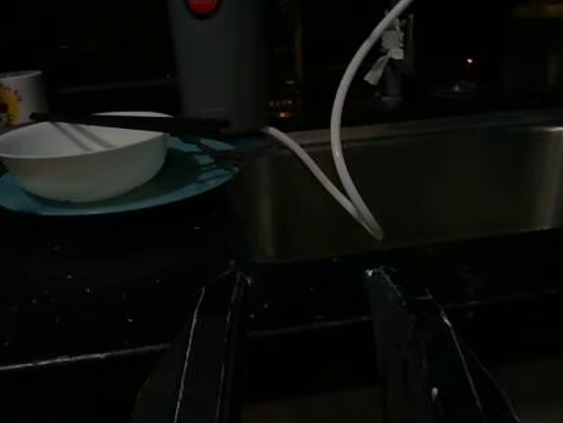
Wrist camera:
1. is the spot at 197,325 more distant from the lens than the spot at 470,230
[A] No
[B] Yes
A
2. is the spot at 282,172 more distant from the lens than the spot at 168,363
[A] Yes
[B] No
A
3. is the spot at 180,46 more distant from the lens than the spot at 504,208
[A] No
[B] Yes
A
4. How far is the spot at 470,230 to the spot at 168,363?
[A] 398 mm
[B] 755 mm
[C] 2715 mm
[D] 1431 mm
B
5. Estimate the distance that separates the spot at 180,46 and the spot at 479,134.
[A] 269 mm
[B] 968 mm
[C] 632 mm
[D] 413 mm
D
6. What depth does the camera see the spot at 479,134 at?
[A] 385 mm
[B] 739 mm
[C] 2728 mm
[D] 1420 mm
B
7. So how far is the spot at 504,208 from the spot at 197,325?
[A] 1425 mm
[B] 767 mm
B
